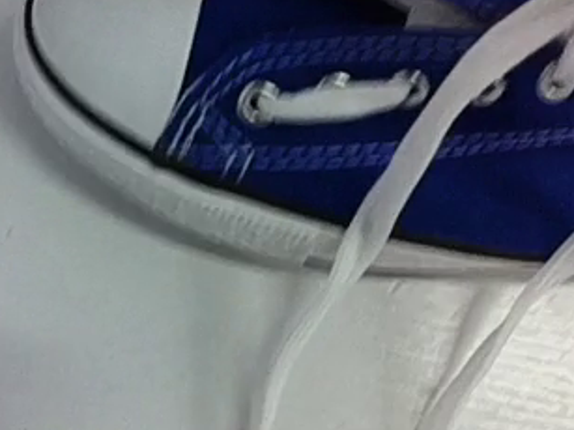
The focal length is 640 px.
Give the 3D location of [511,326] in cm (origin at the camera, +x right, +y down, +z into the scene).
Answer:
(6.3, 3.1, 16.8)

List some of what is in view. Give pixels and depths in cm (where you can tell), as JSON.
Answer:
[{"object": "loose white lace", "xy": [365, 236]}, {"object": "shoe", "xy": [365, 167], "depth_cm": 14.8}]

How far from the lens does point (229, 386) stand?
0.163m

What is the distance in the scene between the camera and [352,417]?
0.162 metres

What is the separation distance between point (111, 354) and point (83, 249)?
30 mm

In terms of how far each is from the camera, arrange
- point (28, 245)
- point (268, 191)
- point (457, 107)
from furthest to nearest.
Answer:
point (28, 245), point (268, 191), point (457, 107)

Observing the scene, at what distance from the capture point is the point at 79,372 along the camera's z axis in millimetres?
162

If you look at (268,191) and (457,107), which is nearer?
(457,107)

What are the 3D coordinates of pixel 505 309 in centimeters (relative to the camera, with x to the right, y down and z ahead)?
(6.2, 2.6, 17.1)

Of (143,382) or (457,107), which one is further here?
(143,382)

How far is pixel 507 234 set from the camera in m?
0.148

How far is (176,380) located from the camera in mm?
163

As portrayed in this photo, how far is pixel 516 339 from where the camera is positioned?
0.556ft

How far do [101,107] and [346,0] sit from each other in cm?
6.3

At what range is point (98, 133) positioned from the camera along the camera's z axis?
147 millimetres

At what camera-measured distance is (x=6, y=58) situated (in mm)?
186

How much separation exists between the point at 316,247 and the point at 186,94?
48mm

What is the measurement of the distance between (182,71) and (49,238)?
65 millimetres
